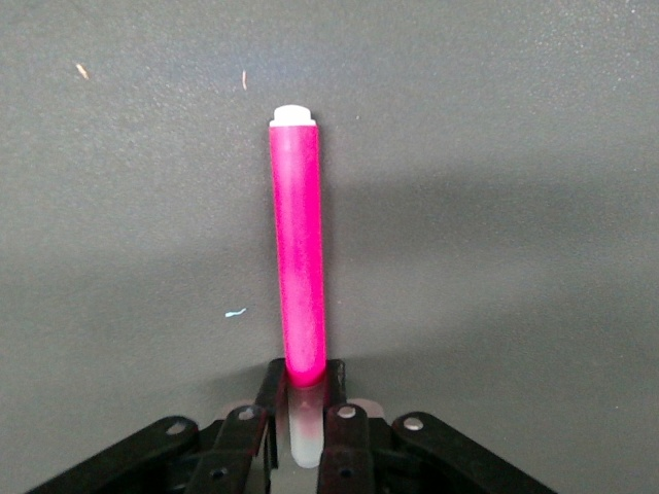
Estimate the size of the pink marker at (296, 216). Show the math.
Actual size ≈ 9.5 cm
Edges: (293, 105), (302, 386)
Apparent size = √((302 - 293)² + (386 - 105)²) = 281 px
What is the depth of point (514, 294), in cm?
14.9
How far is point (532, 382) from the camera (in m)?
0.157
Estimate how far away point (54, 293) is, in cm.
15.1
